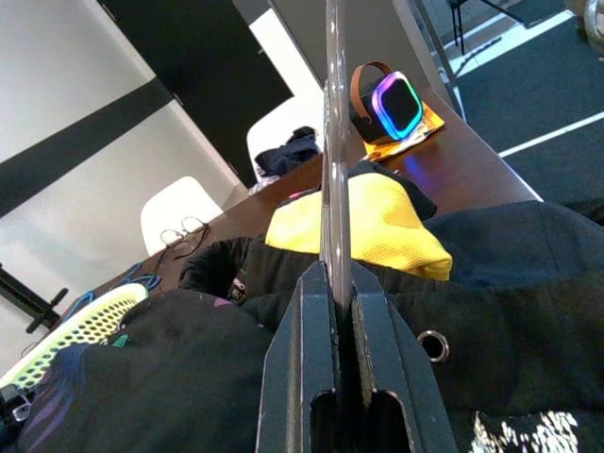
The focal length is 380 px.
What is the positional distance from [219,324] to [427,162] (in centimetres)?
36.1

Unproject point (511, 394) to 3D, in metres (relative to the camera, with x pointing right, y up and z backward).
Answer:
(0.075, -0.060, -0.136)

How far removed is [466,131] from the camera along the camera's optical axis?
472 millimetres

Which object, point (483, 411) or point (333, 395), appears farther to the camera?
point (483, 411)

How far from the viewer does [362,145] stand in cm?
64.4

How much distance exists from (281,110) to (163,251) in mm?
591

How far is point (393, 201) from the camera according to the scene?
214mm

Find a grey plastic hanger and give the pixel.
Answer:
[333,142]

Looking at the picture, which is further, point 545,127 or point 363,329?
point 545,127

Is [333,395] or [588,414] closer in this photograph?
[333,395]

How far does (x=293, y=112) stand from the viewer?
121.4 cm

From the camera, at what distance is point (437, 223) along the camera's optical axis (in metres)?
0.32

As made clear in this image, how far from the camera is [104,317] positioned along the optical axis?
1.718 ft

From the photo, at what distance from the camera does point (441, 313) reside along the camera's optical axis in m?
0.15

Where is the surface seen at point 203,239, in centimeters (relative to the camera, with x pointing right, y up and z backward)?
(-19.4, -3.1, -80.2)

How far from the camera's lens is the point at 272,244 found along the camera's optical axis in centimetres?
24.4

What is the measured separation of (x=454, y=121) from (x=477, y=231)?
0.911 ft

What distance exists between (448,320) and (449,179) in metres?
0.31

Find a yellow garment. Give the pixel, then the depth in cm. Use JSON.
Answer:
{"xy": [362, 221], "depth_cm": 21.1}
